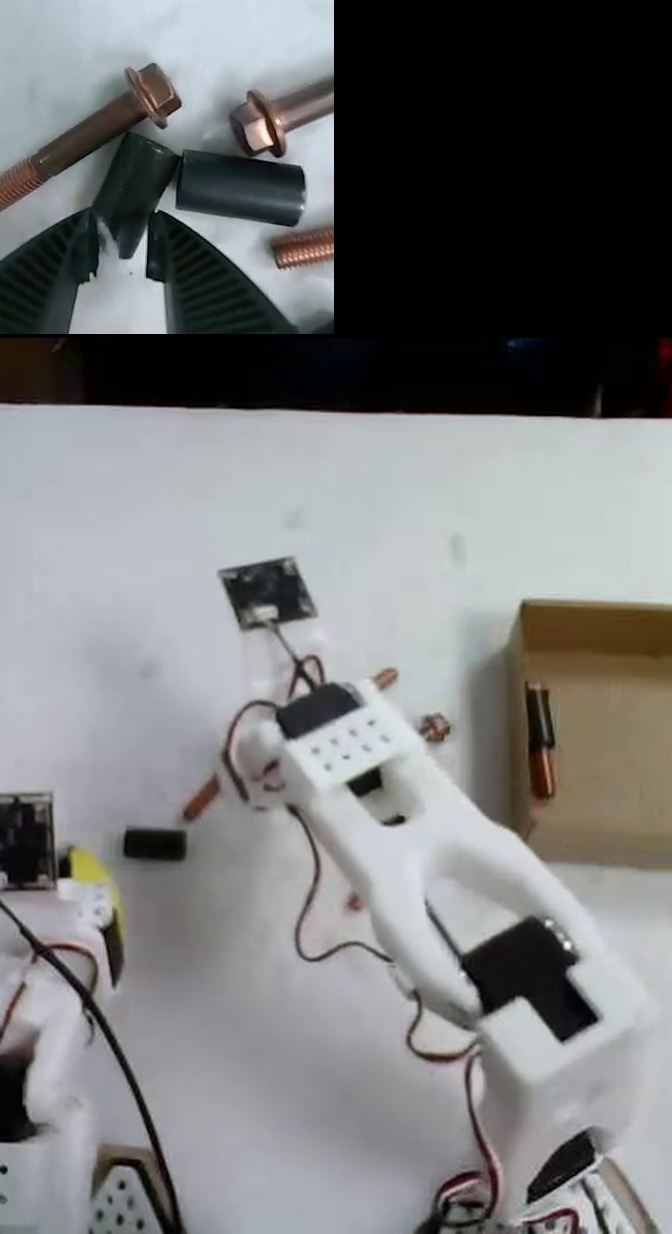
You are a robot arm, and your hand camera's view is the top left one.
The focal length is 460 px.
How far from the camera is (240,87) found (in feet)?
0.44

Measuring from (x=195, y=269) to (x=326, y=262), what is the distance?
53 mm

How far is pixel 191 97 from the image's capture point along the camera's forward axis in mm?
135

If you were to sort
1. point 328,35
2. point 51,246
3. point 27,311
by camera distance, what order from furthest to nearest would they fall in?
point 328,35
point 51,246
point 27,311

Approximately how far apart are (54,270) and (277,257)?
0.07 m

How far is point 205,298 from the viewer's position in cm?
9.5

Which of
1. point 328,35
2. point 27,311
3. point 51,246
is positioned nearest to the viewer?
point 27,311

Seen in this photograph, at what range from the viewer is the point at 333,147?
0.443 ft

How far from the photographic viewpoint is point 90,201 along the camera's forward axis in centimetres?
14.0

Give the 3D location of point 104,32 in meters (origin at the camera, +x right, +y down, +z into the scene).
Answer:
(-0.018, -0.040, 0.133)

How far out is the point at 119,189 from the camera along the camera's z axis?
5.03 inches

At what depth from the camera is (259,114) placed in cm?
12.0

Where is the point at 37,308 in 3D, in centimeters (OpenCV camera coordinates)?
(-2.5, 2.7, 8.9)

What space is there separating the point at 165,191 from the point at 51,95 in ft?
0.15

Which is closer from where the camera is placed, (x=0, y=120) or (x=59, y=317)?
(x=59, y=317)

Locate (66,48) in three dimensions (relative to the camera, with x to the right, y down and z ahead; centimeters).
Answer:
(-3.0, -3.5, 13.4)

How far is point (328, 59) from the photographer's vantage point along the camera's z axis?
0.432 feet

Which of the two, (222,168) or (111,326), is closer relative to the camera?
(222,168)

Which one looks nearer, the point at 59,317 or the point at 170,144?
the point at 59,317

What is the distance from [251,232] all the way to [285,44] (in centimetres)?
5.5

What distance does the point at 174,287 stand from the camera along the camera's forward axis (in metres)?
0.10

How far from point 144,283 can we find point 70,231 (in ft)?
0.12

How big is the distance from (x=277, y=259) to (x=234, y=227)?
15mm
